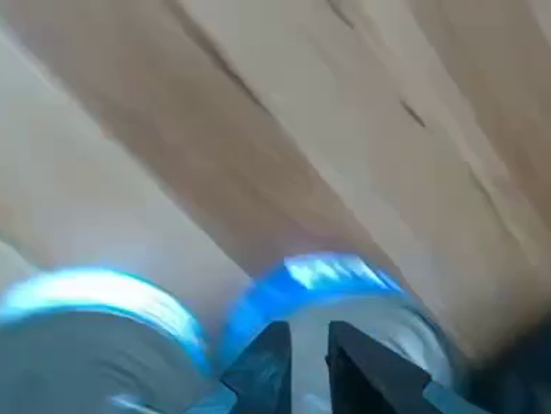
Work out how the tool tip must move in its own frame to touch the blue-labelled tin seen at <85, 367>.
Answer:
About 69 millimeters to the left, 27 millimeters down and 30 millimeters forward.
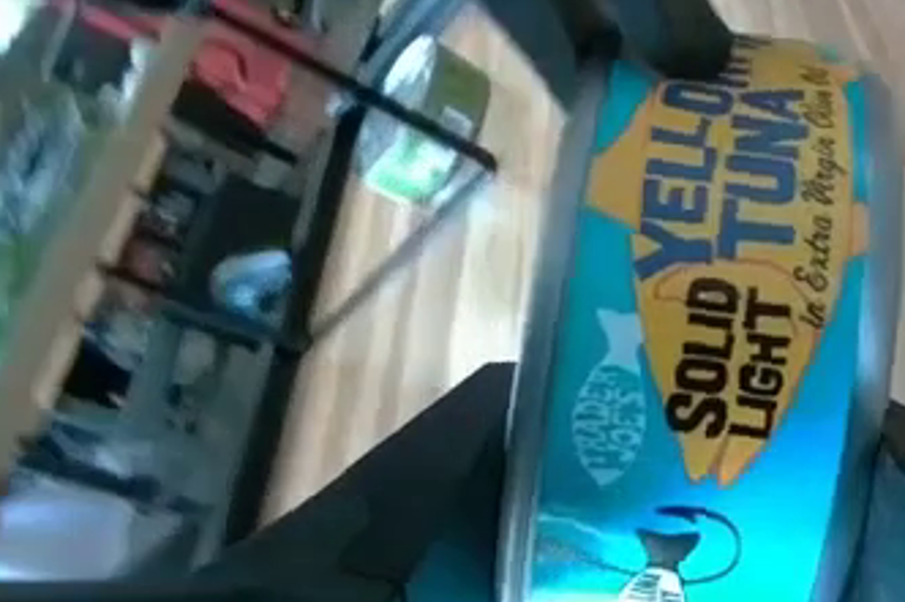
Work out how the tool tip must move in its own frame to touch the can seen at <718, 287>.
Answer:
About 3 millimeters to the right, 24 millimeters up and 20 millimeters back.
